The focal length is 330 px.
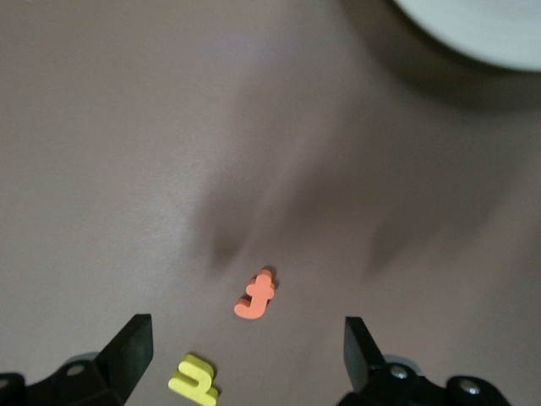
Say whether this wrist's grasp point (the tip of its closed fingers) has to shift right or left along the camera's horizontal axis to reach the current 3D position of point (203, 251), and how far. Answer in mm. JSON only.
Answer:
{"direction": "left", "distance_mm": 31}

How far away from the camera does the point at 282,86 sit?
0.178 metres

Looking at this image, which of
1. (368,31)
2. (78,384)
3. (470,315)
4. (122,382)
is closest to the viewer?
(78,384)

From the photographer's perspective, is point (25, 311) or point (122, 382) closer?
point (122, 382)

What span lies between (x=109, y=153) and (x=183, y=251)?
0.235ft

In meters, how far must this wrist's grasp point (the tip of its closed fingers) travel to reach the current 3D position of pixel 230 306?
0.044

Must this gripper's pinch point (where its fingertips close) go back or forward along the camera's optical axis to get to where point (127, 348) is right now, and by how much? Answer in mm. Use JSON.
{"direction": "back", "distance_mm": 40}

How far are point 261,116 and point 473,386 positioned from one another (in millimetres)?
149

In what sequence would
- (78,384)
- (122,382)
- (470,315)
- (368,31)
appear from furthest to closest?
(470,315), (368,31), (122,382), (78,384)

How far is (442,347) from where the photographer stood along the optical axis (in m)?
0.204

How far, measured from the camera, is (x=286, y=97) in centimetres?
17.9

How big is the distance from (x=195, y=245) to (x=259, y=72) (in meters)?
0.106

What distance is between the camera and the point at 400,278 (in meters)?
0.197

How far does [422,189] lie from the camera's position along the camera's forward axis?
0.186 meters

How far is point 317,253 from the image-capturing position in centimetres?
19.6

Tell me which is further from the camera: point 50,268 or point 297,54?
point 50,268

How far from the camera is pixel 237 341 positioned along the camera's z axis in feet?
0.686

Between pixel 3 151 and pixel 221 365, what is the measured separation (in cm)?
18.6

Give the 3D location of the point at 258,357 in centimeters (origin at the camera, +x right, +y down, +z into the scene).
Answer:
(-0.9, 9.9, 21.1)

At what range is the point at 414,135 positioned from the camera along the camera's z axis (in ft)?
0.590

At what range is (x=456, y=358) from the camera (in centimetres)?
20.6

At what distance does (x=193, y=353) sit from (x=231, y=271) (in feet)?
0.207

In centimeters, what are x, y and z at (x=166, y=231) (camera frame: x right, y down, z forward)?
(-6.4, 1.6, 19.7)

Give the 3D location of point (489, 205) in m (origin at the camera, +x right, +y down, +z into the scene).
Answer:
(0.124, 0.000, 0.186)

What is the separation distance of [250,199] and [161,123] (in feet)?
0.217

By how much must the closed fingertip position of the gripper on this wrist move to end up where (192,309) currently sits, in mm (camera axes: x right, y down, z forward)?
(-40, 6, 42)
